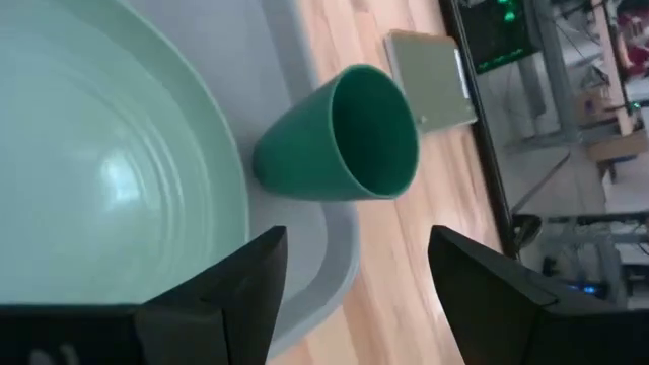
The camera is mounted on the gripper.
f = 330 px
Point (624, 200) lies at roughly 129.3 inches from the camera.
From the viewpoint of this photo, point (224, 176) is 8.2 inches away.
For point (318, 311) versus point (115, 200), closer to the camera is point (115, 200).
